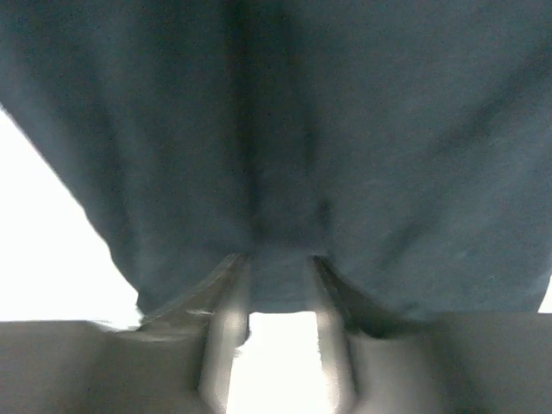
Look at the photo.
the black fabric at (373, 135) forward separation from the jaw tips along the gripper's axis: 18 mm
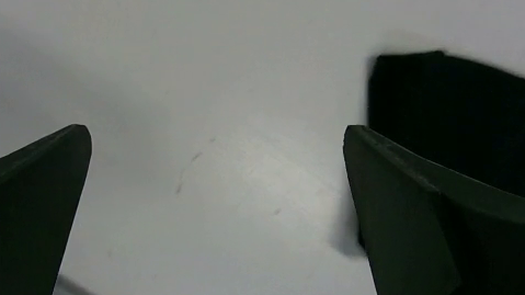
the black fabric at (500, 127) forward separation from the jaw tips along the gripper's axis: 164 mm
